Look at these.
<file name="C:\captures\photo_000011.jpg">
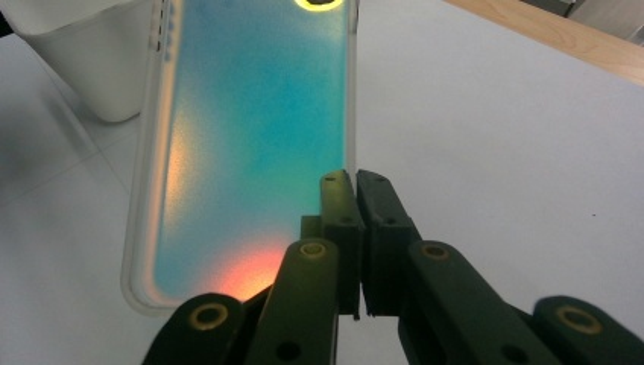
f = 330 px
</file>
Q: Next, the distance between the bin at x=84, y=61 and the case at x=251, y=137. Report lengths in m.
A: 0.210 m
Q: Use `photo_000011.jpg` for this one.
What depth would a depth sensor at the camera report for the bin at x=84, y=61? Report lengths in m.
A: 0.243 m
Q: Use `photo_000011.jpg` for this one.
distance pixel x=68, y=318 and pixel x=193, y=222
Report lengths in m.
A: 0.175 m
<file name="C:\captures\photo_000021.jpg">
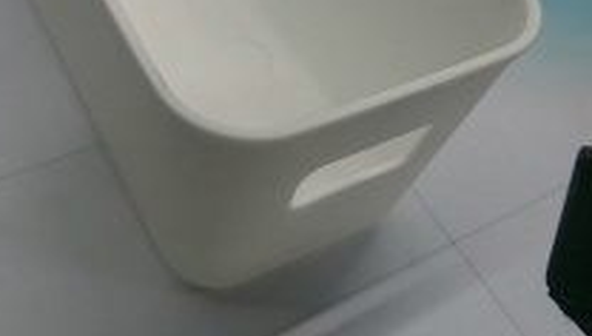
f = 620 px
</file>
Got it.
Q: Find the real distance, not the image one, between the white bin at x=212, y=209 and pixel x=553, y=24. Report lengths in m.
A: 0.226 m
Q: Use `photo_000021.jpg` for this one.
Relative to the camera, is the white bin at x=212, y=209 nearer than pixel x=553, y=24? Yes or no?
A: yes
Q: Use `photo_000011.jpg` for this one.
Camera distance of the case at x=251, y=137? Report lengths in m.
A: 0.116 m
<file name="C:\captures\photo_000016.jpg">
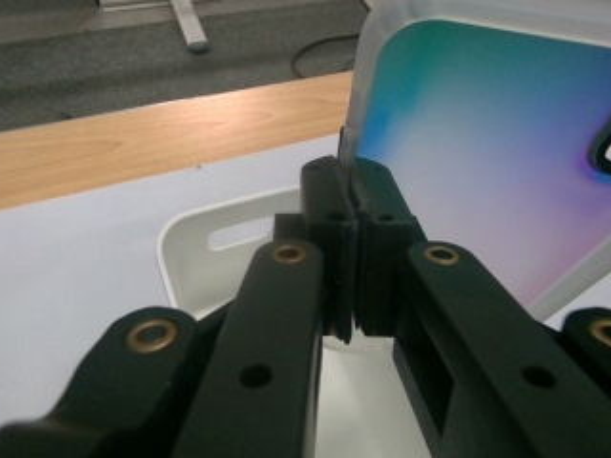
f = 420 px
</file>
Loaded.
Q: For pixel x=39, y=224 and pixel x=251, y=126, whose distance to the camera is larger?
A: pixel x=251, y=126
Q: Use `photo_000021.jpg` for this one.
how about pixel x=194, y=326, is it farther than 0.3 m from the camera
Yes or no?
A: no
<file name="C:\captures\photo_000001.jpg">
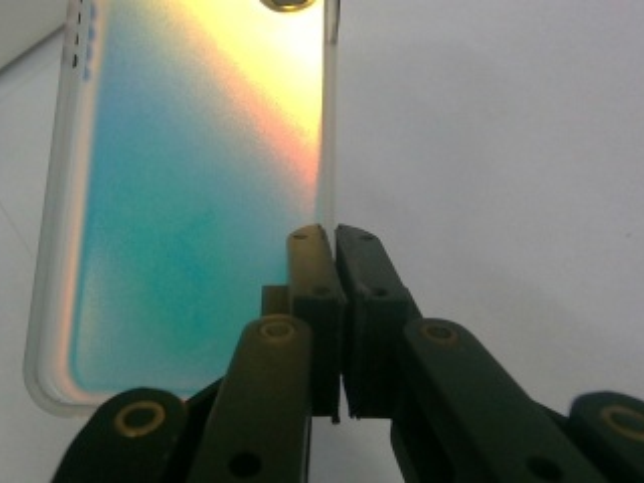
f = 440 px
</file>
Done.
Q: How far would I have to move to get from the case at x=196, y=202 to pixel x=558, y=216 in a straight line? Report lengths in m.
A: 0.141 m
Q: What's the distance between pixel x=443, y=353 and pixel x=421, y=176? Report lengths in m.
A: 0.131 m
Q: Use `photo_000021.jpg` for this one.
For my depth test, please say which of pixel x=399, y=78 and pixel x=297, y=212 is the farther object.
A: pixel x=399, y=78
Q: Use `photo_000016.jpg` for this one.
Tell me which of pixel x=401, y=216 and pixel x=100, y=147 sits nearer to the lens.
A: pixel x=401, y=216
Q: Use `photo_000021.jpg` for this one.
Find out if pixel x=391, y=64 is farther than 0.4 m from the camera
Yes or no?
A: no
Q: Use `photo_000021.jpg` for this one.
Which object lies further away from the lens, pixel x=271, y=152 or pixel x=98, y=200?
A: pixel x=98, y=200
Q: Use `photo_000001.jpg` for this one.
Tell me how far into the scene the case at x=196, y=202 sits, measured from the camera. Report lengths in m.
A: 0.116 m
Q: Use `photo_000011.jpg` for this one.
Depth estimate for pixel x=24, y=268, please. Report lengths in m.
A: 0.229 m
